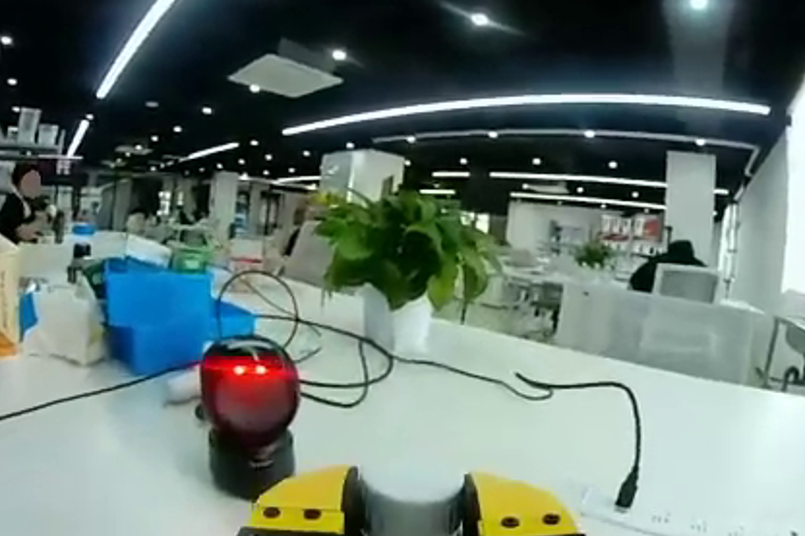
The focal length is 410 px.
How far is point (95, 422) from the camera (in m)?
0.33
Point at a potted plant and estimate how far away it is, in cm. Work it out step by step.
Pixel: (403, 244)
Endpoints: (345, 199), (444, 302)
Span in pixels = √((444 - 345)² + (302 - 199)²) = 143 px
True span ≈ 26.7 cm
Depth = focal length · true span / span in pixels = 410 · 26.7 / 143 = 76.6 cm
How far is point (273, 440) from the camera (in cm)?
30.5
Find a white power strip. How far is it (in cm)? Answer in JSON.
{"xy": [596, 504], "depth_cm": 32.8}
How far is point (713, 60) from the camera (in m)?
2.40
